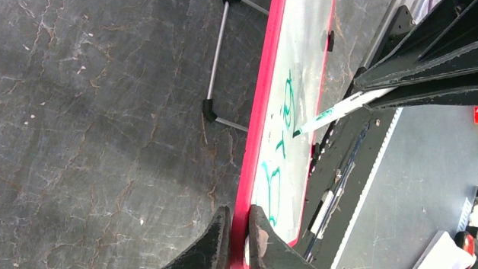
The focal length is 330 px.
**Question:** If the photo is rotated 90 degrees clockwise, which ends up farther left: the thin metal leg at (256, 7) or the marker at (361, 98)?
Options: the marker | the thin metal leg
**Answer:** the marker

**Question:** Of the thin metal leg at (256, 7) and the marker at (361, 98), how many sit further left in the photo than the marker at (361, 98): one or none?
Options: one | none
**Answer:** one

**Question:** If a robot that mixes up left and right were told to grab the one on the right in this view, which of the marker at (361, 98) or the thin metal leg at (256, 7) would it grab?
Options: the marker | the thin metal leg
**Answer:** the thin metal leg

